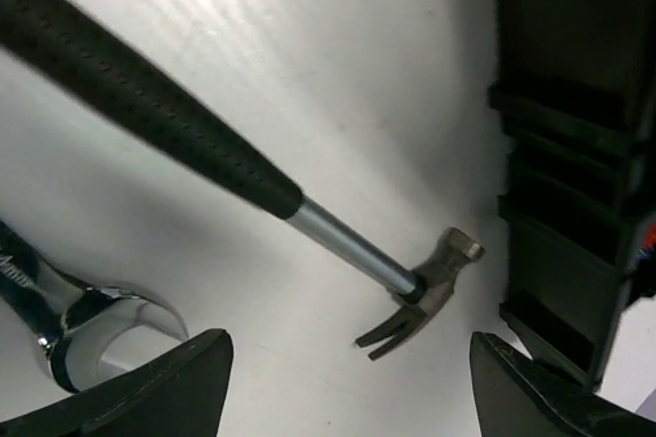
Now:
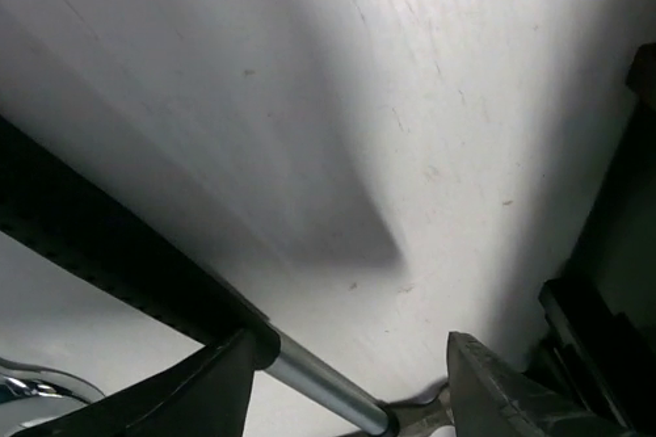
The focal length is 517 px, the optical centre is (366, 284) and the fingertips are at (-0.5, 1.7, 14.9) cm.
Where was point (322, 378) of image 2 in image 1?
[348, 235]
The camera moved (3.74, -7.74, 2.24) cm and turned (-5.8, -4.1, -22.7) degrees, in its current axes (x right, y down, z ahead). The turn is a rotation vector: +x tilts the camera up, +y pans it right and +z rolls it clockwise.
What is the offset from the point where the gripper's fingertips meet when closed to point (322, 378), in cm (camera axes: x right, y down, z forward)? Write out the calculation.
In image 1: (348, 235)
Lens distortion: small
With the camera's turn undone = (348, 235) rotated by (5.8, 4.1, 22.7) degrees = (415, 187)
Parallax in y = 187 - 378 = -191 px
Pixels from centre = 187 - 284 = -97 px
Depth = (focal length * move down - pixels from centre * move ahead) / parallax = (517 * (-7.74) - (-97) * 2.24) / (-191) = (-4001.58 - (-217.28)) / (-191) = -3784.3 / (-191) = 19.8 cm
Right of the camera = (x - centre x) * depth / focal length = (322 - 366) * 19.8 / 517 = -1.7 cm
Down from the camera = (y - centre y) * depth / focal length = (378 - 284) * 19.8 / 517 = 3.6 cm
From the fingertips = (right, down, depth) - fingertips = (-1.7, 3.6, 19.8) - (-0.5, 1.7, 14.9) = (-1.2, 1.9, 4.9) cm
Between the fingers? no
